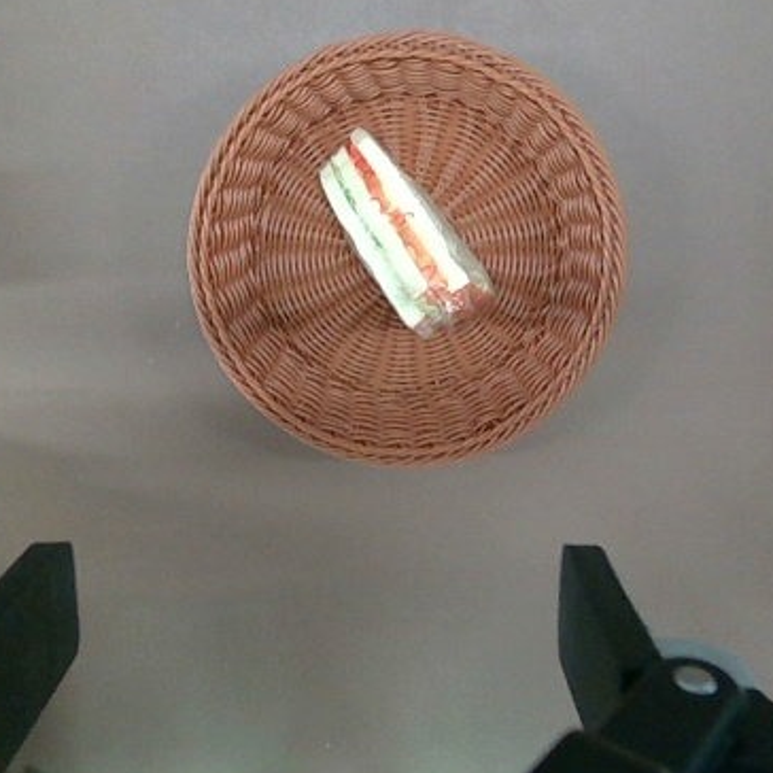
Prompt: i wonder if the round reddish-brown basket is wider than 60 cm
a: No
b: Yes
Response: a

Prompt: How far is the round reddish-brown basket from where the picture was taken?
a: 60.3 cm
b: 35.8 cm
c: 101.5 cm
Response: a

